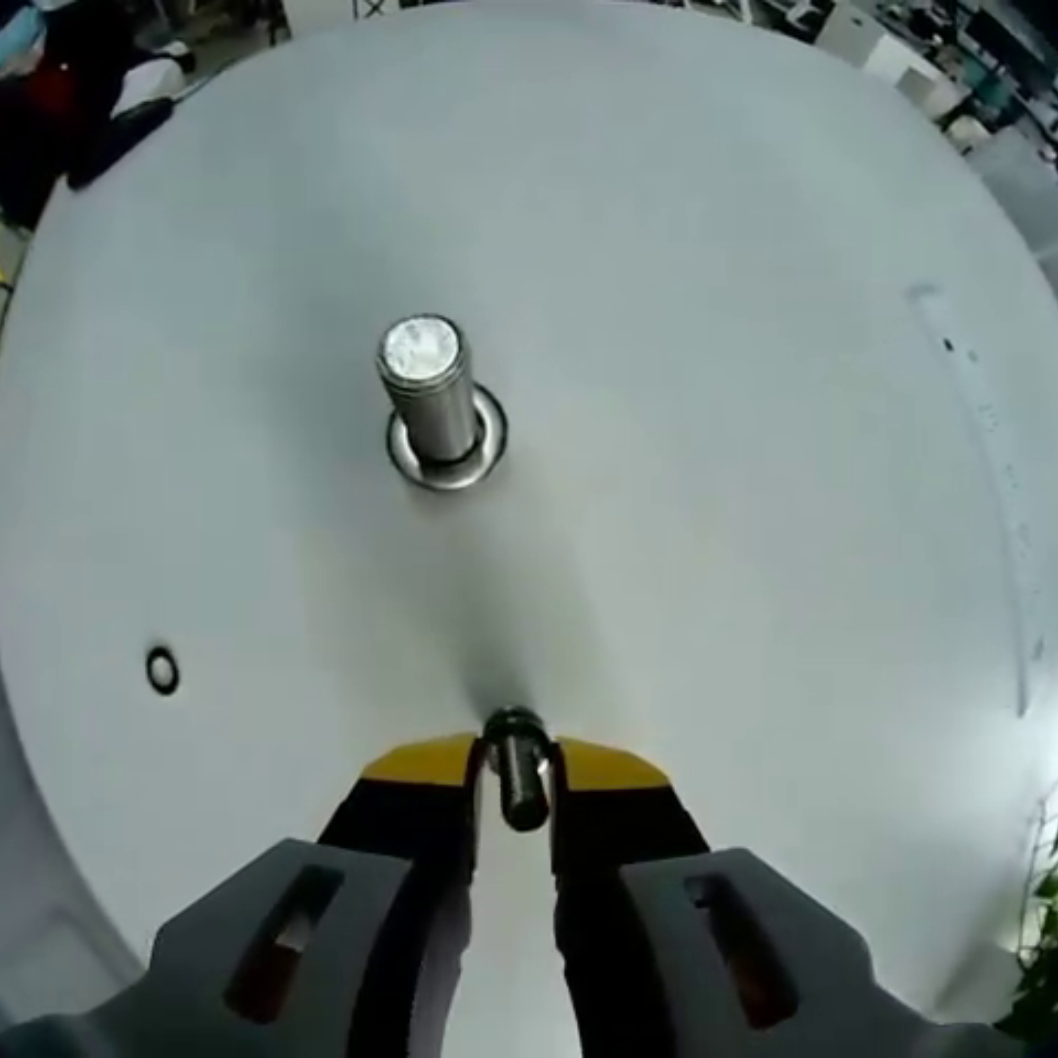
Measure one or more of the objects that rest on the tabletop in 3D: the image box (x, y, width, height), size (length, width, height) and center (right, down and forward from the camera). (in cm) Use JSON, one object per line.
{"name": "silver metal cylinder", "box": [377, 315, 104, 150], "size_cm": [1.9, 1.8, 6.6], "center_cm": [-2.3, -2.9, 11.7]}

